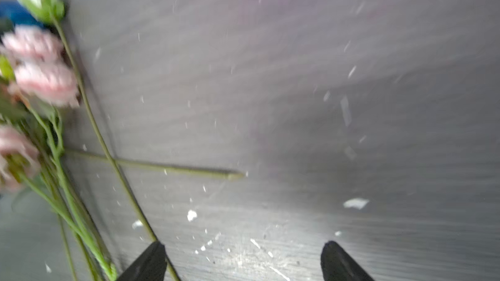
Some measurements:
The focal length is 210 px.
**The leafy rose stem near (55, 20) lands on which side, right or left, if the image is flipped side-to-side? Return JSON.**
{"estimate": "right"}

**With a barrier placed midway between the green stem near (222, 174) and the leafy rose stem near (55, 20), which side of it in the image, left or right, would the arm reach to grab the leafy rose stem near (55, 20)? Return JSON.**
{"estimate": "left"}

